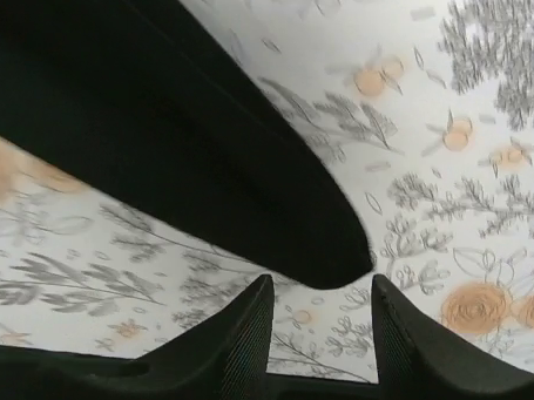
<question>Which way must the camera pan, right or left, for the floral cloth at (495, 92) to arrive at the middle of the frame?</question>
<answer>right</answer>
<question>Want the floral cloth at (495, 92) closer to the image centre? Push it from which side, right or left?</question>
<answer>right</answer>
